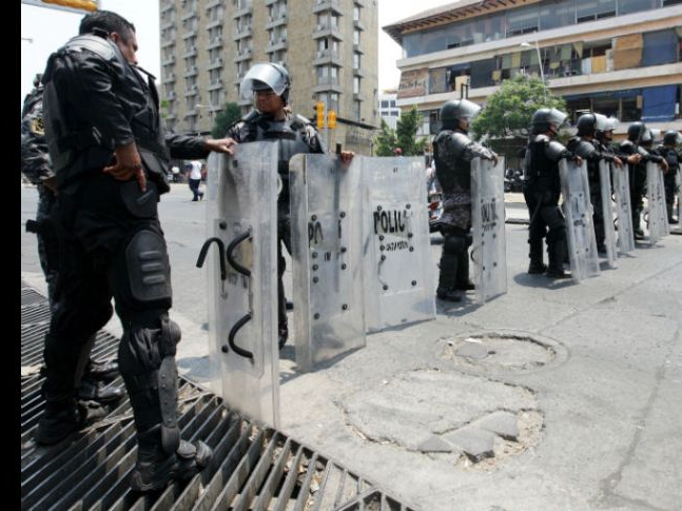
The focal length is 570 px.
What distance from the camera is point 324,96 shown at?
60.5 metres

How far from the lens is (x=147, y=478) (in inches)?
80.1

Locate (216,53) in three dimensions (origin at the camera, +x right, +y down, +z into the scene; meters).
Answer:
(-15.64, -25.50, 71.87)

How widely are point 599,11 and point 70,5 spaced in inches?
1501

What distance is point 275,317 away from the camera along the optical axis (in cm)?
256

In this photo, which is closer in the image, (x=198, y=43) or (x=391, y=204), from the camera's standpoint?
(x=391, y=204)

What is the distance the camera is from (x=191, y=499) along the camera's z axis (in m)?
2.04

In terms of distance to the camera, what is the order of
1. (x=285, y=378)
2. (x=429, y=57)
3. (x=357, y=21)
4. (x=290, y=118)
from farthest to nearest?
(x=357, y=21) → (x=429, y=57) → (x=290, y=118) → (x=285, y=378)

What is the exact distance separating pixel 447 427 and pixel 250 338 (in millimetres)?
1037

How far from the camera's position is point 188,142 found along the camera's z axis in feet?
8.53

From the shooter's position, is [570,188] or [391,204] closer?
[391,204]

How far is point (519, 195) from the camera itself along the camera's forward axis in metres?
26.2

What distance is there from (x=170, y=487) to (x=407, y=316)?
2812mm

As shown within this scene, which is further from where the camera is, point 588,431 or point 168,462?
point 588,431

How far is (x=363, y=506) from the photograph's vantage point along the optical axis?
2.03 meters

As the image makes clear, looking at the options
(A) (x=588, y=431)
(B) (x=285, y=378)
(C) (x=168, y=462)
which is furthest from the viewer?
(B) (x=285, y=378)

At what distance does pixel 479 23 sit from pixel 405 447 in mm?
48111

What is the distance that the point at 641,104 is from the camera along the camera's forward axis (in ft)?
118

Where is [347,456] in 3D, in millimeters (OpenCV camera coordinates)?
(28, 879, 2469)

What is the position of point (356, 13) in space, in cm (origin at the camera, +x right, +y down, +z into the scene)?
(175, -2662, 6207)

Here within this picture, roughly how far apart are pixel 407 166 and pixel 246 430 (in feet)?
8.67

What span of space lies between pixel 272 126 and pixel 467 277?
2.64 m

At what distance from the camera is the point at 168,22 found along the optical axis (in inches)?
3125
